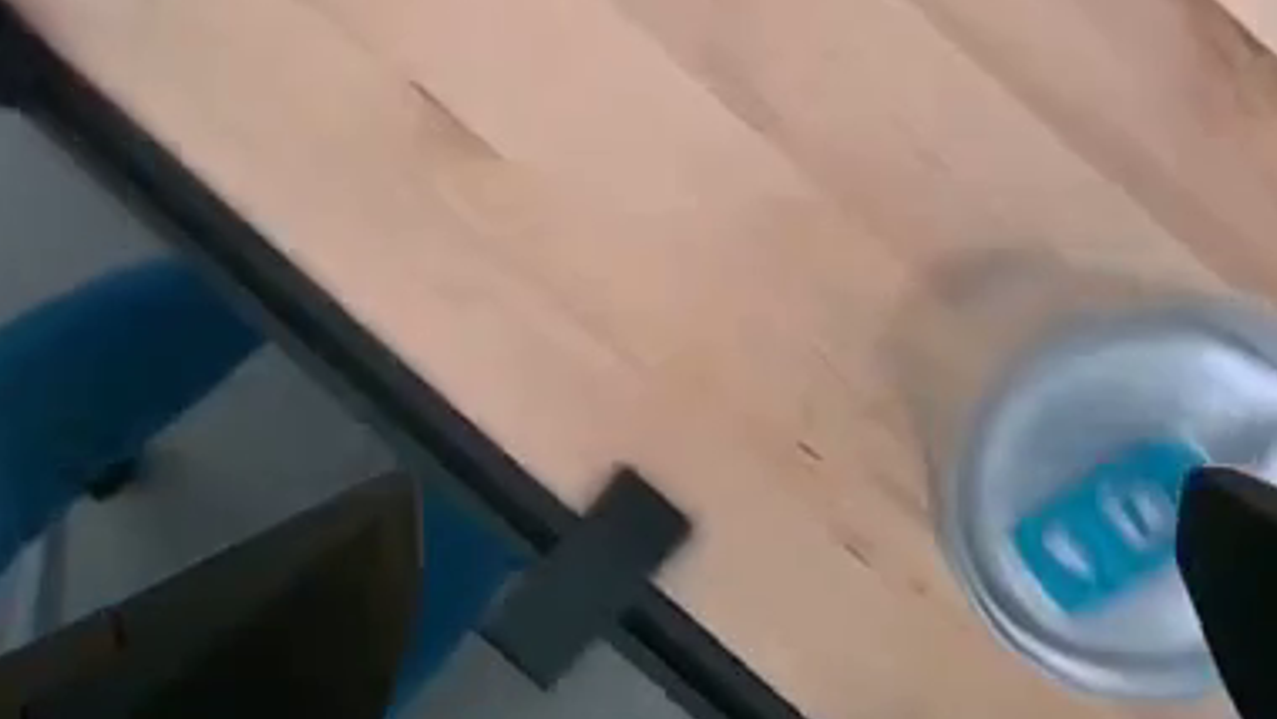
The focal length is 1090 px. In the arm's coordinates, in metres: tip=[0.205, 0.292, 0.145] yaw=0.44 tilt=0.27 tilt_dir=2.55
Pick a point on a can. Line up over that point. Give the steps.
Can: at (1177, 384)
Where the gripper would land: (847, 315)
Error right in the picture: about 0.043 m
Error up in the picture: about 0.007 m, ignoring height (the point only appears below the landing spot because of the viewpoint)
Picture right, in the arm's axes = (cos(yaw), sin(yaw)) = (cos(0.44), sin(0.44)) = (0.905, 0.426)
Picture up, in the arm's axes = (-sin(yaw), cos(yaw)) = (-0.426, 0.905)
Move = error right * picture right + error up * picture up = 0.043 * (0.905, 0.426) + 0.007 * (-0.426, 0.905) = (0.036, 0.025) m
New position = tip + move = (0.205, 0.292) + (0.036, 0.025) = (0.241, 0.317) m
Distance to move = sqrt(0.036^2 + 0.025^2) = 0.044 m
Lined up already (within 0.02 m)? 0.044 >= 0.02, so no
